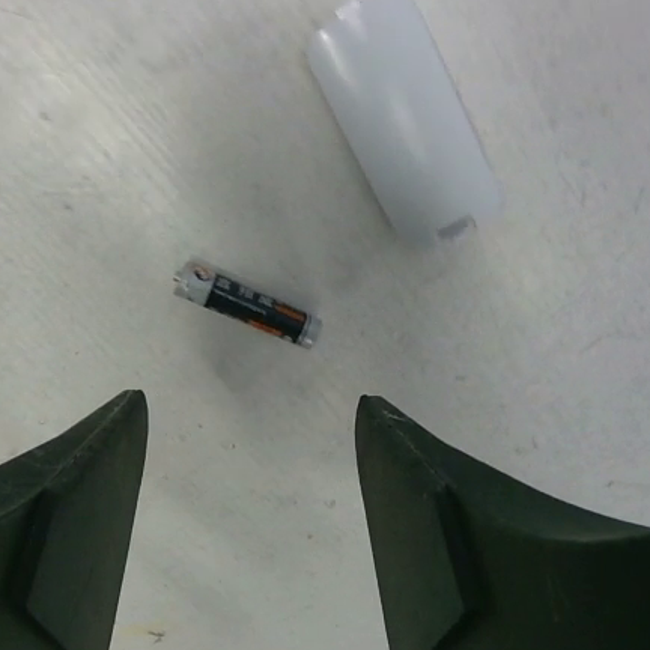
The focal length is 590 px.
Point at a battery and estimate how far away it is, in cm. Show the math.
Pixel: (205, 283)
Opposite edges: (176, 272), (316, 335)
Apparent size = √((316 − 176)² + (335 − 272)²) = 154 px
Actual size ≈ 4.4 cm
Distance from the camera = focal length × actual size / apparent size = 590 × 4.4 / 154 = 16.9 cm
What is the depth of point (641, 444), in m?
0.192
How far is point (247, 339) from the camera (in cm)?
17.9
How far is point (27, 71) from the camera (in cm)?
14.5
